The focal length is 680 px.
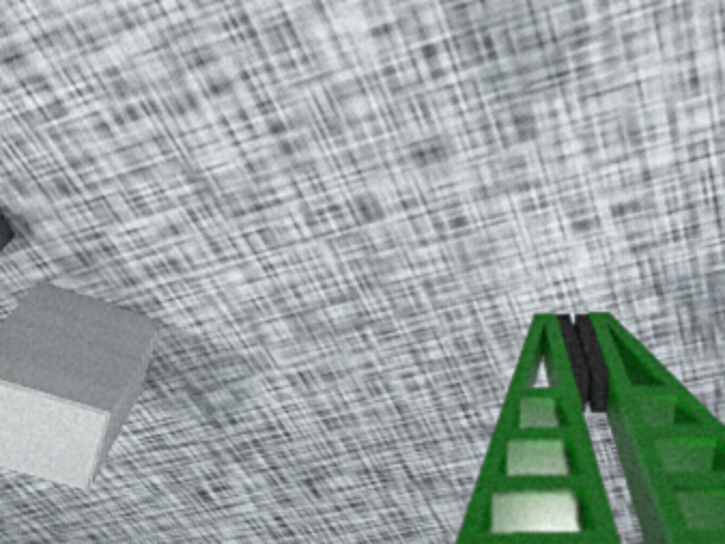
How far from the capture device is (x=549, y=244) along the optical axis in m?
0.138

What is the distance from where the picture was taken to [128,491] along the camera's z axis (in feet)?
0.679

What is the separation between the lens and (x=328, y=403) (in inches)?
6.90

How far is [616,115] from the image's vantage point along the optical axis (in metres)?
0.118

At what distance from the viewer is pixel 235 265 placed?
0.498ft

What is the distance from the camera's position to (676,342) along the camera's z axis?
15.0 cm

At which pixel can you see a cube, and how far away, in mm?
(54, 385), 144 mm
